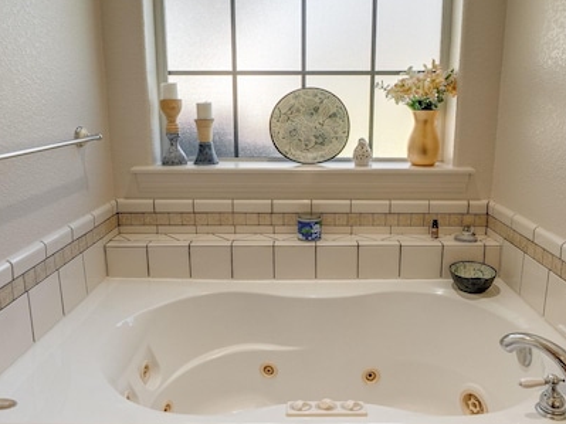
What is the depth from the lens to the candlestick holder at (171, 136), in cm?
168.4
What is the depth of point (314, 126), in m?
1.73
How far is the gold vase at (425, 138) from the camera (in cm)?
165.8
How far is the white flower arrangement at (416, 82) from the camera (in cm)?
161.4
